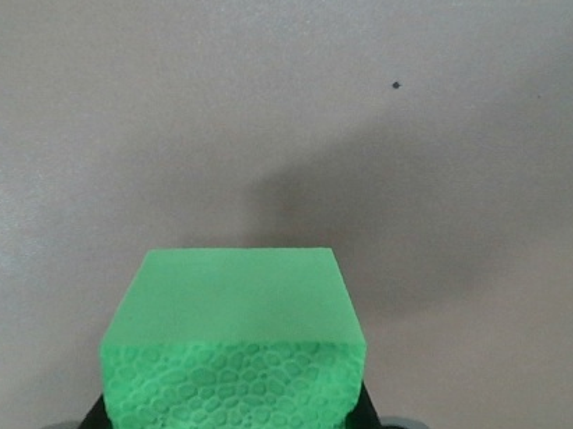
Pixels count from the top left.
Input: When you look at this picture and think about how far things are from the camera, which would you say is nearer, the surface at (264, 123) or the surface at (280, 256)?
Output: the surface at (280, 256)
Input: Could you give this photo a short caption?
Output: Green block above a plain greyish surface
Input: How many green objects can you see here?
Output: There is one green object.
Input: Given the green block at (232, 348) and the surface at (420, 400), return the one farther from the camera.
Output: the surface at (420, 400)
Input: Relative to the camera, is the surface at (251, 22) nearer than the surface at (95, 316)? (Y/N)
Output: Y
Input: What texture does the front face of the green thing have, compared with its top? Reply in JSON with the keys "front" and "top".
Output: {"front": "bumpy, pebble-like cells", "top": "smooth"}
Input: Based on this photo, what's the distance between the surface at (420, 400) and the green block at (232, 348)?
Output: 149 millimetres
